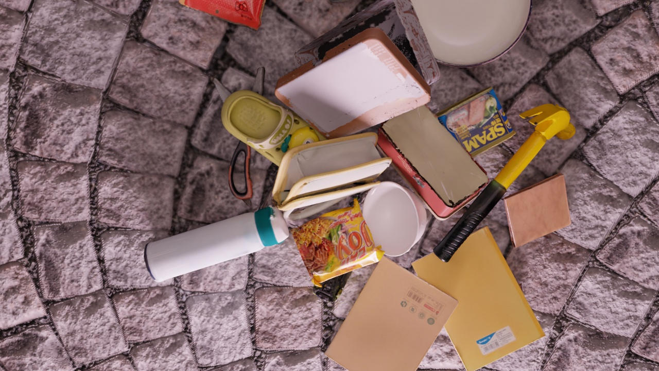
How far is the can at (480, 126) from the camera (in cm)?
74.6
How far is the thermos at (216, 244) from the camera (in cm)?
76.6
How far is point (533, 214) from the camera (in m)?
0.760
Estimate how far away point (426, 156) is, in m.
0.665
